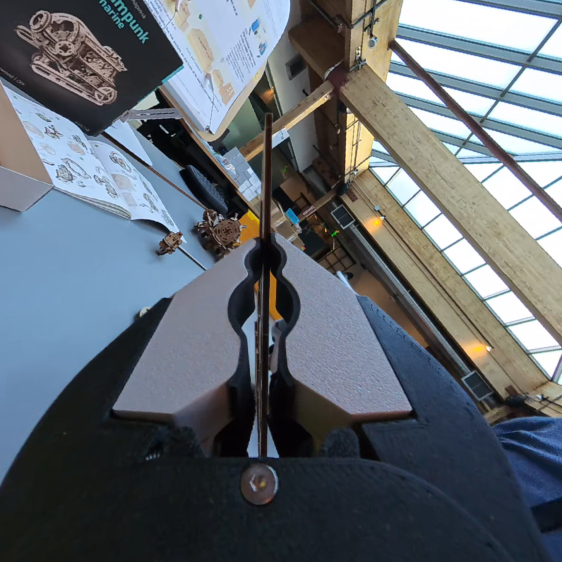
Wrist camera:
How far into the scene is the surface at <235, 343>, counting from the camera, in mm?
81
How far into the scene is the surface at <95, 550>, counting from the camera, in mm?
44
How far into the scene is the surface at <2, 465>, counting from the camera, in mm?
128
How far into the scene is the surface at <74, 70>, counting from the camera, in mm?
340
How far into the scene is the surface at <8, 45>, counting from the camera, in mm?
288
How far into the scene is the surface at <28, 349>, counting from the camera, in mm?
166
